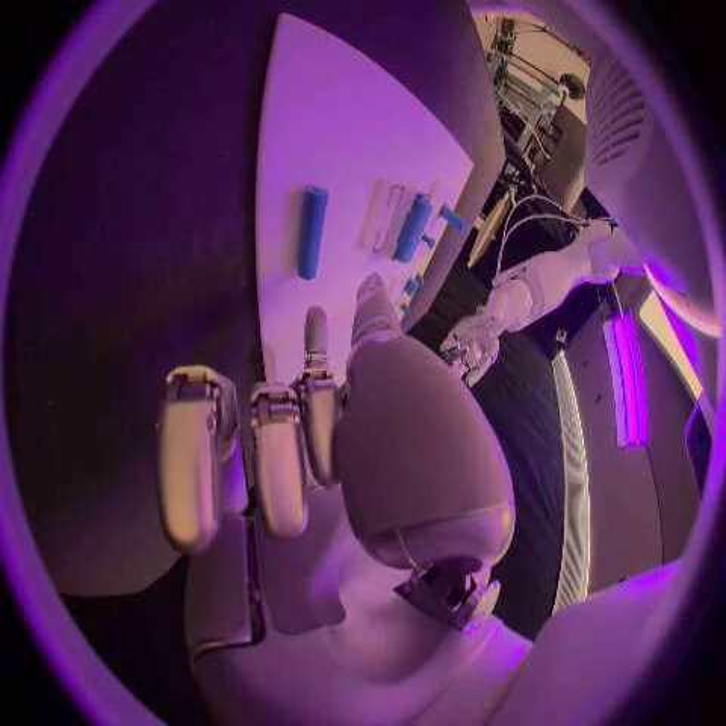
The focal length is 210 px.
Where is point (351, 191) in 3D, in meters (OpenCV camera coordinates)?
(-0.006, -0.104, 0.134)

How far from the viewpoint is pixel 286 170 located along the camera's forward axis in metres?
0.088

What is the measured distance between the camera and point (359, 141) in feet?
0.354

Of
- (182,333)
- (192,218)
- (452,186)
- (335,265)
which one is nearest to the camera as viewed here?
(192,218)

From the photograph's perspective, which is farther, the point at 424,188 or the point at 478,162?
the point at 478,162

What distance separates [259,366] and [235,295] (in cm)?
7.3

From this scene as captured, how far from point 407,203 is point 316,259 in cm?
11.2

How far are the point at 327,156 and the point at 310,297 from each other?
0.312 ft

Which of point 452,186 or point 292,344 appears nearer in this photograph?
point 292,344

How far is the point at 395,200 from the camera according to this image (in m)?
0.162

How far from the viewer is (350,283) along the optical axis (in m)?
0.213

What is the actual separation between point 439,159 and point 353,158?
0.152 meters

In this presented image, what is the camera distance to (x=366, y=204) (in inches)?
6.16

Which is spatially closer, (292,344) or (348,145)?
(348,145)

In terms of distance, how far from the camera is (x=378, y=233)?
17.9 cm

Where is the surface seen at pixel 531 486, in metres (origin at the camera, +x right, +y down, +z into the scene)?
(1.213, 0.700, 1.021)

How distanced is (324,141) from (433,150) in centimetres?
15.5

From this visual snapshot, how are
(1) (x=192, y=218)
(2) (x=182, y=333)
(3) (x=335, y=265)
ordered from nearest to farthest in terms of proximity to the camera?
(1) (x=192, y=218)
(2) (x=182, y=333)
(3) (x=335, y=265)

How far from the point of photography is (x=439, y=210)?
0.895ft

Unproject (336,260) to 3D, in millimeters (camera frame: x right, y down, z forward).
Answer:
(-20, -72, 172)

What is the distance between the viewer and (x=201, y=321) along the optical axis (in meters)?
0.102

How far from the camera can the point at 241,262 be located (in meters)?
0.105
